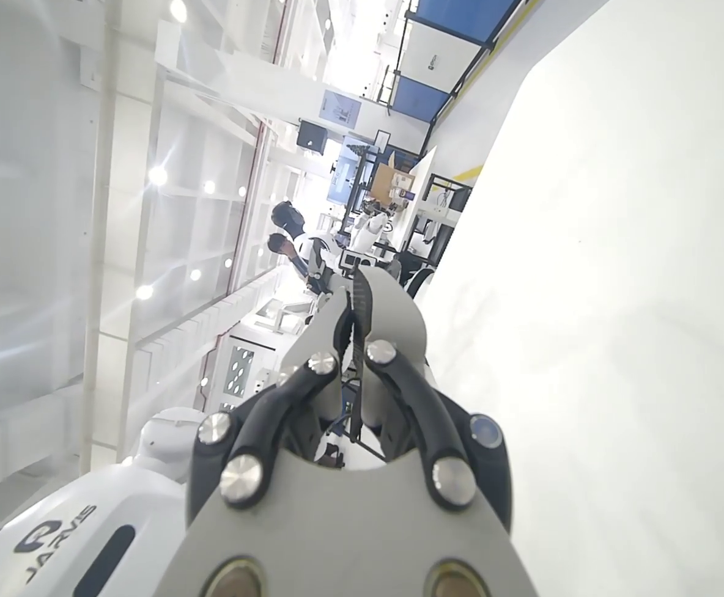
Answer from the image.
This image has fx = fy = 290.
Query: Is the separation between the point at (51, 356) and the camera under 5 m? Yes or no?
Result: Yes
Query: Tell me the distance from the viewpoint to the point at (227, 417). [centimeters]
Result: 7.3 cm
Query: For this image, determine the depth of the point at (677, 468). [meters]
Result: 0.159 m
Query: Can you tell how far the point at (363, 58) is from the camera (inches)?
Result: 177.6 in
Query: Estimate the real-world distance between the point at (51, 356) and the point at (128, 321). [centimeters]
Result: 80.0 cm
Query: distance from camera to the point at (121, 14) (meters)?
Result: 2.445 m
